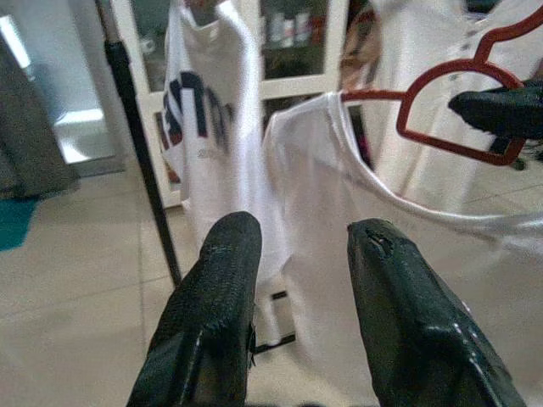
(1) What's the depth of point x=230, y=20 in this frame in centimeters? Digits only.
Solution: 40.7
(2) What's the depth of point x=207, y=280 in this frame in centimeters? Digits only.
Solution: 6.8
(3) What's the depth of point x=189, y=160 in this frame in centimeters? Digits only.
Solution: 58.2
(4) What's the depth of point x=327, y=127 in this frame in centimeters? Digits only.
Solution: 32.4
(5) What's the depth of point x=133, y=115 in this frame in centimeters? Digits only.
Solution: 48.5
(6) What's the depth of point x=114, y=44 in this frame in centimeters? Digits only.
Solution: 42.7
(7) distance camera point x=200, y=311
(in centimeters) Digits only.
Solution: 6.1
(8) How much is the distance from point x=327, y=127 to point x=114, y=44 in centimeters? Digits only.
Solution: 30.0
